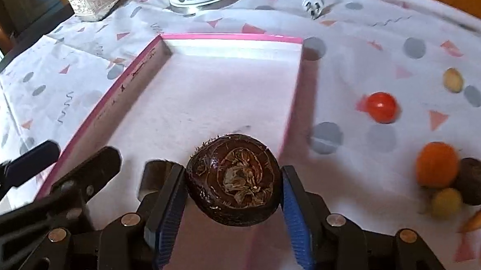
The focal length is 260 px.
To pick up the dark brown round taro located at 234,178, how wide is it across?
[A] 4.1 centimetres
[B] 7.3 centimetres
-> [A] 4.1 centimetres
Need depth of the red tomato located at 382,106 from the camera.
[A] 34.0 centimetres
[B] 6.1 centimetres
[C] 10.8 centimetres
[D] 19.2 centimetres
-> [D] 19.2 centimetres
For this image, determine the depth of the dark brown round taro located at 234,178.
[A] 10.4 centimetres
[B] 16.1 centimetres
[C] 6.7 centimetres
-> [A] 10.4 centimetres
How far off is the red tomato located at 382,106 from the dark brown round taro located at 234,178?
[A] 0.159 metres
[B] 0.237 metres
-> [A] 0.159 metres
